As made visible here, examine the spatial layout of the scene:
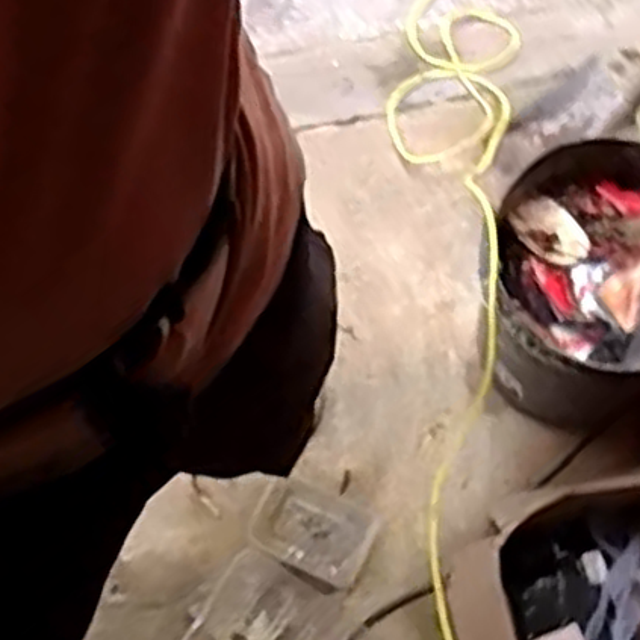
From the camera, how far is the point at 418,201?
1535 mm

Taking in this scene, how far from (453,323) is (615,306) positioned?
33.4cm

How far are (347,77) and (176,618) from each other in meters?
0.910

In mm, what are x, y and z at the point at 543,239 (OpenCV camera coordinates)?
(286, -103, 1228)

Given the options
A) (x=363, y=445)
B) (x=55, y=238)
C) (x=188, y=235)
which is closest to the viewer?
(x=55, y=238)

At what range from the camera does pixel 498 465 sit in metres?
1.413

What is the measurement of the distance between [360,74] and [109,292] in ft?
4.447

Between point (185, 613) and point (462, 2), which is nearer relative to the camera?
point (185, 613)

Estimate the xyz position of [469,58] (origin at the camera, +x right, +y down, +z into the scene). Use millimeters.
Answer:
(257, -449, 1650)

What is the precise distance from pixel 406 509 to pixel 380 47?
0.810 meters

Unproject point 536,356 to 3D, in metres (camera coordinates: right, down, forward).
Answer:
(0.257, 0.043, 1.143)

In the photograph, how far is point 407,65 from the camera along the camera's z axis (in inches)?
65.88

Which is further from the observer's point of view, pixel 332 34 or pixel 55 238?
pixel 332 34

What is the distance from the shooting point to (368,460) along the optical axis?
4.643 feet

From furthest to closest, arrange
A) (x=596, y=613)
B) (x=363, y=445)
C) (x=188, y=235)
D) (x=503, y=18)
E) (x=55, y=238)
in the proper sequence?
(x=503, y=18) → (x=363, y=445) → (x=596, y=613) → (x=188, y=235) → (x=55, y=238)

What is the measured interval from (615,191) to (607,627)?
58.4cm

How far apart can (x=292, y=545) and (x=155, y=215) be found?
3.507ft

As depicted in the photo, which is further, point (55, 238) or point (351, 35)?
point (351, 35)

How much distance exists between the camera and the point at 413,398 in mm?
1452

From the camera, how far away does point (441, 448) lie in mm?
1410

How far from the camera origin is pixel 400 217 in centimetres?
154.2

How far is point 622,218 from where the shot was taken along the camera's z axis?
4.011ft

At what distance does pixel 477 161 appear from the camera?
153.4 cm
